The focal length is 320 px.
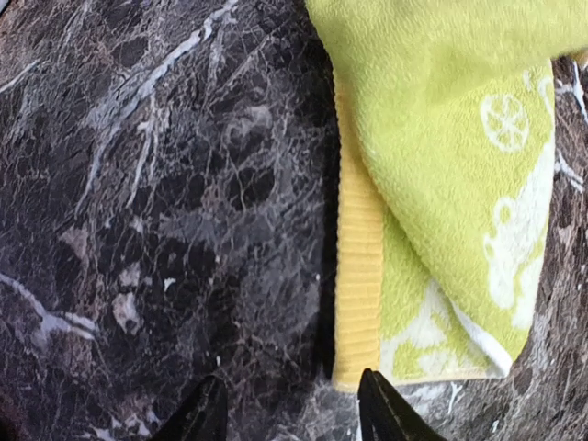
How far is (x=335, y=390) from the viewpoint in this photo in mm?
115

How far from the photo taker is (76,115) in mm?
112

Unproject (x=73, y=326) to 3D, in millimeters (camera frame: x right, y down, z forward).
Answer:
(-90, 44, 108)

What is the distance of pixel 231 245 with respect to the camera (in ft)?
0.38

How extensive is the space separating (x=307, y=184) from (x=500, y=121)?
3.77 inches

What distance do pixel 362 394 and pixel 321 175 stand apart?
79mm

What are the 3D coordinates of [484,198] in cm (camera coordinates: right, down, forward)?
(8.1, -0.9, 11.2)

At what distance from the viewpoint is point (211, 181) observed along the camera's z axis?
0.12 meters

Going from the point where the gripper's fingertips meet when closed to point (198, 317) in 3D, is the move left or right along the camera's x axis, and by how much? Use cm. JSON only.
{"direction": "left", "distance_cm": 3.5}

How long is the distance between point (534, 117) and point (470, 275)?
0.09m

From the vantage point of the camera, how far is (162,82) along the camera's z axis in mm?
116

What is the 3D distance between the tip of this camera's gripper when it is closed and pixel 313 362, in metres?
0.02

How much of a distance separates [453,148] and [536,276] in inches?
2.78

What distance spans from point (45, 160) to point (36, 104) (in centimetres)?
3.1

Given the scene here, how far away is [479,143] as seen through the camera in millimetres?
115

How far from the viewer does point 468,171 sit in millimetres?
112

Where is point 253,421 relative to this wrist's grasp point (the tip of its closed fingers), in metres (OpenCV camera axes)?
(-0.016, 0.028, 0.020)

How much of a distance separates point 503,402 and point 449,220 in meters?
0.11

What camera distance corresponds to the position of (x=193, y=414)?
0.07 metres

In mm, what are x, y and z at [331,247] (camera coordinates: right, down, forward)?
(17, 10, 118)

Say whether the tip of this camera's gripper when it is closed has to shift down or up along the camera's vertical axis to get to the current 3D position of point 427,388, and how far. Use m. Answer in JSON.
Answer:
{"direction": "down", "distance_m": 0.021}

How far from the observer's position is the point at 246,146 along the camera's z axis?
11.7cm
